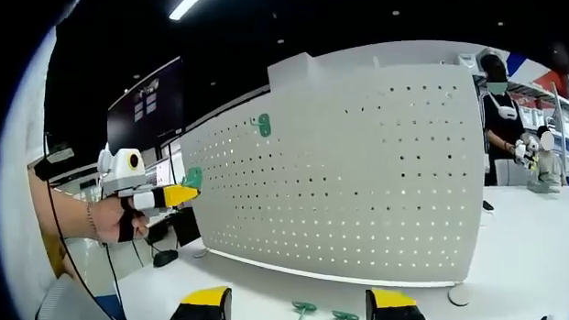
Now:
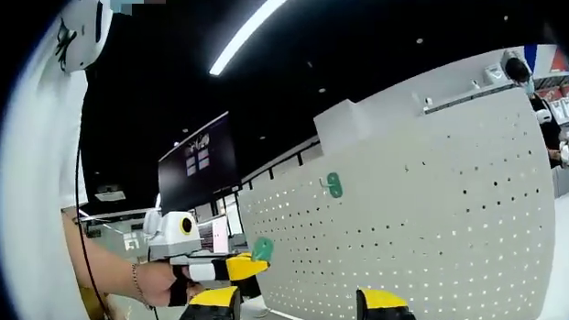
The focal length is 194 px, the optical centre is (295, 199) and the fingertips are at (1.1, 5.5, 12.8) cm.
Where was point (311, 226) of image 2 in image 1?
[243, 164]
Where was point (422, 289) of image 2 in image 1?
[354, 227]
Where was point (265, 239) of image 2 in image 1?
[197, 168]
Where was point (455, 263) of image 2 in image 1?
[387, 205]
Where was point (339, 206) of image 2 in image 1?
[268, 145]
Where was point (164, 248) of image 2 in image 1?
[114, 184]
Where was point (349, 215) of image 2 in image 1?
[278, 153]
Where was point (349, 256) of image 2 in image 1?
[280, 193]
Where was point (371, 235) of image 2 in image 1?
[299, 173]
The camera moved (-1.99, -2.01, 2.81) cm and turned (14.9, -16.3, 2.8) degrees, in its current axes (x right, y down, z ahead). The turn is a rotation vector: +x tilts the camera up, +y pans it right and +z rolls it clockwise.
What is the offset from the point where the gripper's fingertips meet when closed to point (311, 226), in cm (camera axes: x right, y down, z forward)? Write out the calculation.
In image 1: (243, 164)
Lens distortion: too large to triangulate
Depth ≈ 38.3 cm
Right of the camera ≈ 3.4 cm
Down from the camera ≈ 5.5 cm
From the fingertips = (right, down, depth) − fingertips = (3.4, 5.5, 38.3) − (1.1, 5.5, 12.8) = (2.3, 0.0, 25.5) cm
Between the fingers? no
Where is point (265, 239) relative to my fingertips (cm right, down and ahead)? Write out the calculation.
In image 1: (197, 168)
Lens distortion: too large to triangulate
Depth ≈ 23.9 cm
Right of the camera = (x − centre x) × depth / focal length = (265 − 295) × 23.9 / 194 = -3.7 cm
Down from the camera = (y − centre y) × depth / focal length = (239 − 199) × 23.9 / 194 = 4.9 cm
From the fingertips = (right, down, depth) − fingertips = (-3.7, 4.9, 23.9) − (1.1, 5.5, 12.8) = (-4.8, -0.6, 11.1) cm
Between the fingers? no
